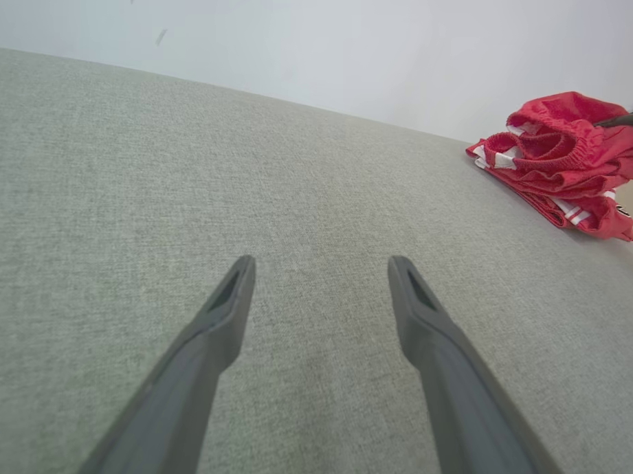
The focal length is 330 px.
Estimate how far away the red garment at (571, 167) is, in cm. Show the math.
Actual size: about 13.2 cm
Edge pixels: (539, 211), (617, 105)
Size in the image = sqrt((617 - 539)^2 + (211 - 105)^2) = 132 px
Distance from the camera = focal length * actual size / size in the image = 330 * 13.2 / 132 = 33.0 cm
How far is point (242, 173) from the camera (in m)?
0.199
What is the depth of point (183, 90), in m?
0.266
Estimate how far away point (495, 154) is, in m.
0.362
